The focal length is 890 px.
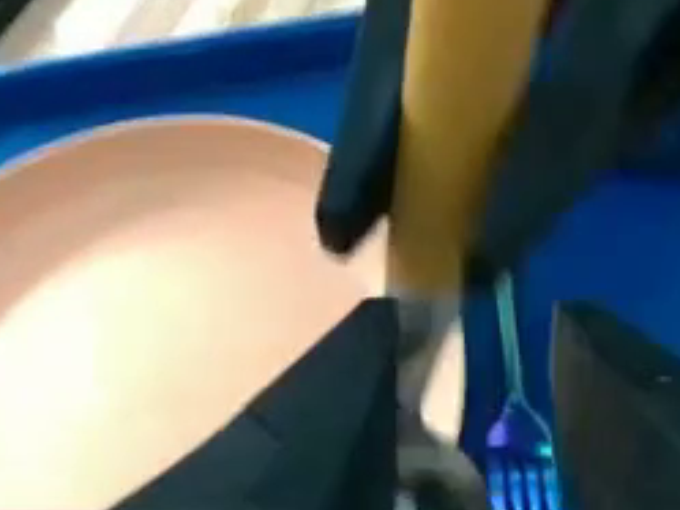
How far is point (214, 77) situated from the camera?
0.463m

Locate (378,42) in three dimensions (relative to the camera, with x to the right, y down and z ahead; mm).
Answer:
(5, -30, 120)

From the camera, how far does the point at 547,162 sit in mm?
112

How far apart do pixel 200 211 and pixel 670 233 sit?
214 millimetres

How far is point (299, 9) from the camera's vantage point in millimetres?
499

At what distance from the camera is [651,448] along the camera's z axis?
0.244ft

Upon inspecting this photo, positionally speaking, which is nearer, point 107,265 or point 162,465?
point 162,465

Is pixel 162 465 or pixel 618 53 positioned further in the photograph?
pixel 162 465

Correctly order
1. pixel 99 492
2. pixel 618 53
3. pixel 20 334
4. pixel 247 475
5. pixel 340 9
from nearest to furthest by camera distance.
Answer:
1. pixel 247 475
2. pixel 618 53
3. pixel 99 492
4. pixel 20 334
5. pixel 340 9

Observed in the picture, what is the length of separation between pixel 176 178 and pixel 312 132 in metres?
0.073

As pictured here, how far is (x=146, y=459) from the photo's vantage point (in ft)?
1.156

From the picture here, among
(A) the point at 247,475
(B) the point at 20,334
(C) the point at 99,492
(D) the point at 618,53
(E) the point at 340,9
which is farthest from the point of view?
(E) the point at 340,9

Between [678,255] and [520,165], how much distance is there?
296 millimetres

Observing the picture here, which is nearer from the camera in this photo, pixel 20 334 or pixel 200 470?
pixel 200 470

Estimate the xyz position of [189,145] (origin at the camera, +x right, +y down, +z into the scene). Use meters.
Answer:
(-0.069, -0.051, 0.414)

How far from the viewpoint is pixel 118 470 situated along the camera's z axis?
1.154 ft

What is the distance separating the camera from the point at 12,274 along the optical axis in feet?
1.323

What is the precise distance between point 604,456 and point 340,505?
0.034 meters

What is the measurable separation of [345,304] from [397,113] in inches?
10.49

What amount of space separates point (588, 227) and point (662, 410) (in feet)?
1.088

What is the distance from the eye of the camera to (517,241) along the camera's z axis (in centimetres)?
11.5

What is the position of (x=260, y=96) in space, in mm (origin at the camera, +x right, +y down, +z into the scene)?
(-41, -83, 462)

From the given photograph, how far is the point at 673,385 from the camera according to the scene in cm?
7.9
